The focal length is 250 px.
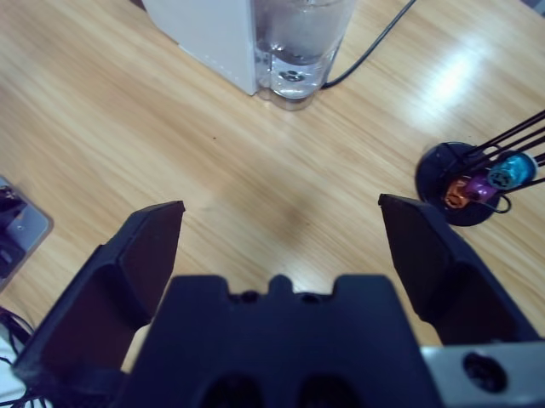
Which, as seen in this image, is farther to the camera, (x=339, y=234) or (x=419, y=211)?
(x=339, y=234)

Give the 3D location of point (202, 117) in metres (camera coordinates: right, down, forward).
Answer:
(-0.099, -0.126, 0.324)

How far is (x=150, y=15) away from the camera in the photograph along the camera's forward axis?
323mm

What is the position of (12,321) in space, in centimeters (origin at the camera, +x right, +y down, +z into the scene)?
(-29.8, 11.9, 26.9)

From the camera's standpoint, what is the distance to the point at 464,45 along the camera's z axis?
1.191 feet

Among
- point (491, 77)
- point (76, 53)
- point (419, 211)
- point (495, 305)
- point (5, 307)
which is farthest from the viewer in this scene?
point (491, 77)

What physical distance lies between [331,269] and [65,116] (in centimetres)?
38.5

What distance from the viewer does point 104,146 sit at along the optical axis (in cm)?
31.1

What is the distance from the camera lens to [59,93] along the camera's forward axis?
1.049 feet

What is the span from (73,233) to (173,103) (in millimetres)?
198

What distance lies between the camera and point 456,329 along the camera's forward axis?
7.5 cm

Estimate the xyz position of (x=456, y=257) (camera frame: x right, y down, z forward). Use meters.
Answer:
(0.050, 0.012, 0.071)

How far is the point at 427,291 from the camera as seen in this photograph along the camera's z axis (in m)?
0.08

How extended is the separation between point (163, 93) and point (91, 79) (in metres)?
0.10

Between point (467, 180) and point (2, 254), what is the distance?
0.52 metres

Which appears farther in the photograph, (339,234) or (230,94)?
(230,94)

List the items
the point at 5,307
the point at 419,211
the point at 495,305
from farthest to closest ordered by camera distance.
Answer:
the point at 5,307, the point at 419,211, the point at 495,305

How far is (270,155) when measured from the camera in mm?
320

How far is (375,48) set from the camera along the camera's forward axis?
35.5 cm

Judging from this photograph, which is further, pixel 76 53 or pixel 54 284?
pixel 76 53

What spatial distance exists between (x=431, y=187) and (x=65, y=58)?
1.668ft

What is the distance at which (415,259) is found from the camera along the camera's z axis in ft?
0.30

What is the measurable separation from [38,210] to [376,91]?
451 millimetres
